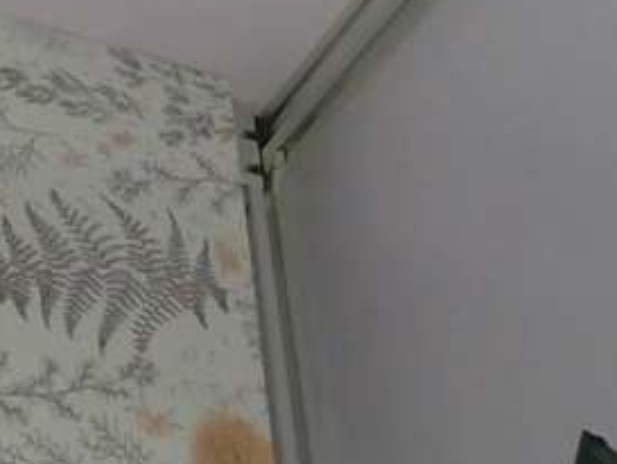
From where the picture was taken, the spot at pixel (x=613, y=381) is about 17.1 inches away.
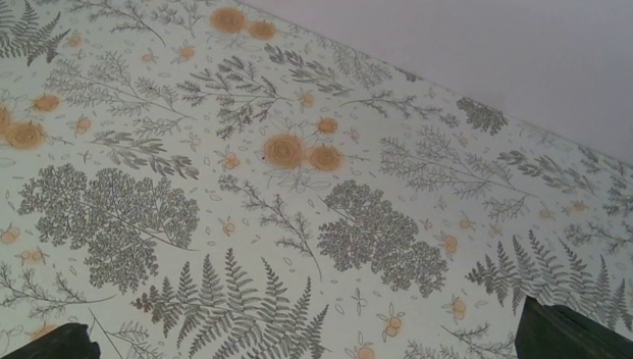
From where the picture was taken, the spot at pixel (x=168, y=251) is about 14.3 inches away.
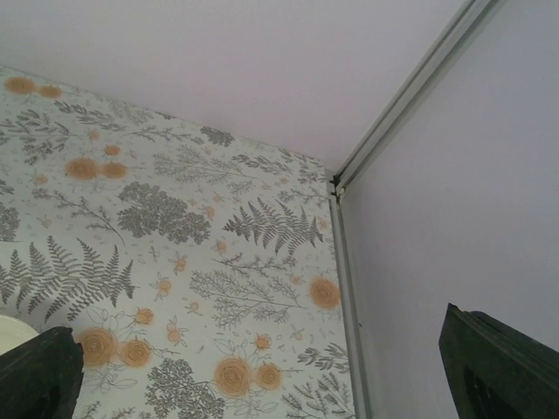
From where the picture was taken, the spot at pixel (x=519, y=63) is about 16.5 inches away.
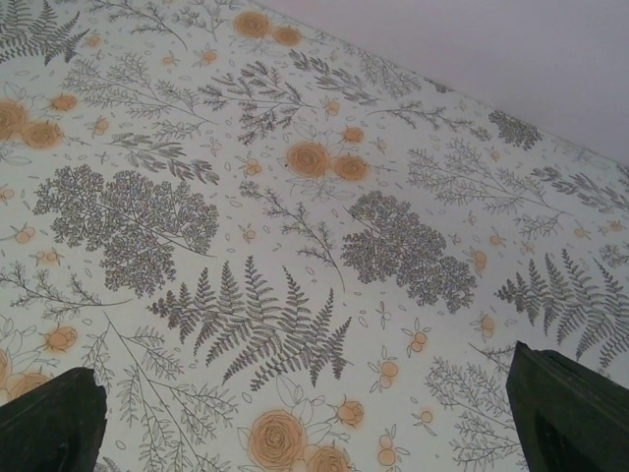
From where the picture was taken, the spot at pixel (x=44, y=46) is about 15.9 inches away.
